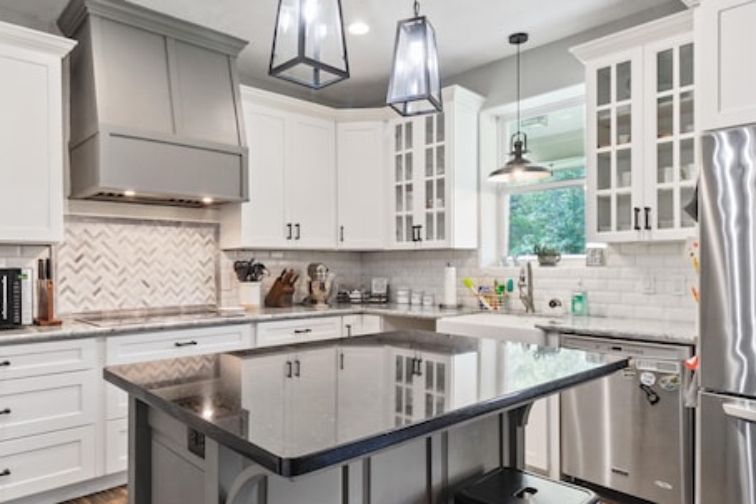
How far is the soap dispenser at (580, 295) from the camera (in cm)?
357.8
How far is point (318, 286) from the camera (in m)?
4.62
